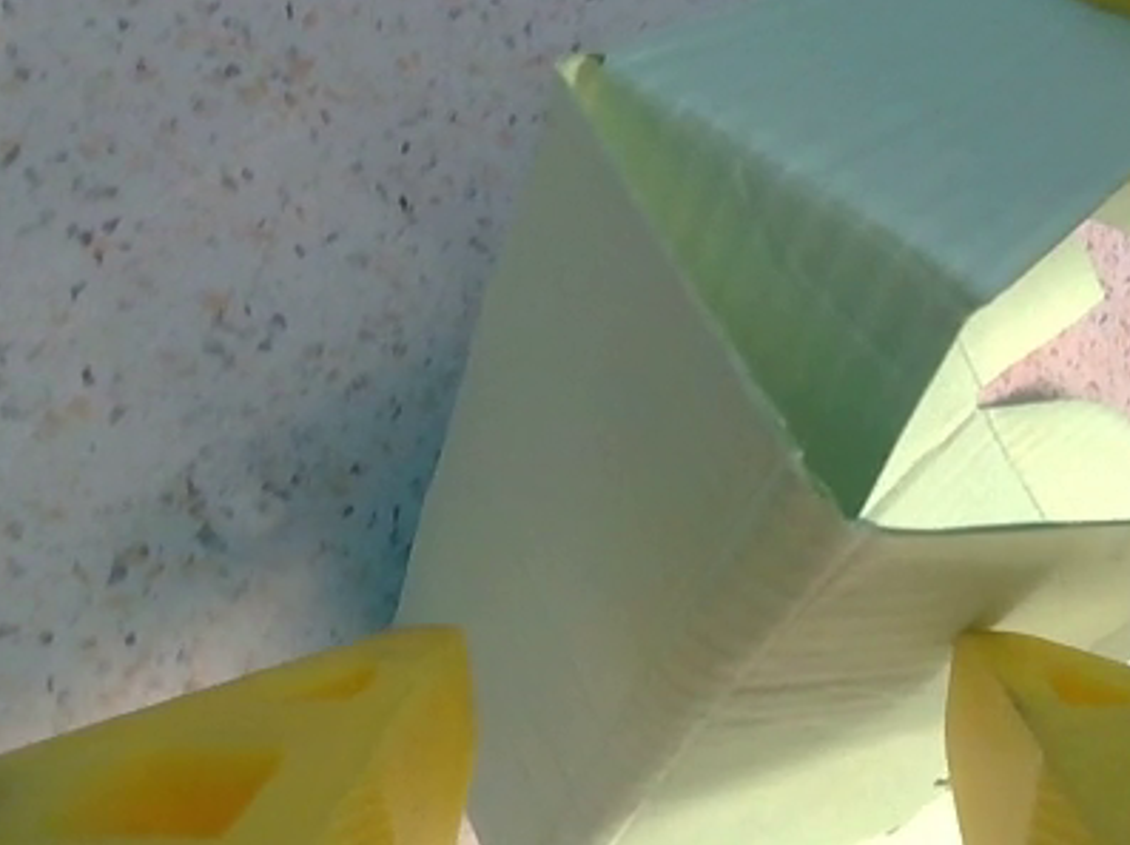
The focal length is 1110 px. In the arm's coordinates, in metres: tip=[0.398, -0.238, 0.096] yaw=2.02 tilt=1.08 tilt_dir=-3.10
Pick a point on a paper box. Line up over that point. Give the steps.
Paper box: pixel (724, 510)
Where the gripper would land: (709, 687)
Gap right in the picture ≈ -0.010 m
Gap up in the picture ≈ 0.010 m
Picture right, in the arm's axes = (cos(yaw), sin(yaw)) = (cos(2.02), sin(2.02)) = (-0.434, 0.901)
Picture up, in the arm's axes = (-sin(yaw), cos(yaw)) = (-0.901, -0.434)
Move = gap right * picture right + gap up * picture up = -0.010 * (-0.434, 0.901) + 0.010 * (-0.901, -0.434) = (-0.005, -0.013) m
New position = tip + move = (0.398, -0.238) + (-0.005, -0.013) = (0.393, -0.251) m
Length of the move = sqrt((-0.005)^2 + (-0.013)^2) = 0.014 m
Lined up to begin with (within 0.02 m)? 0.014 < 0.02, so yes
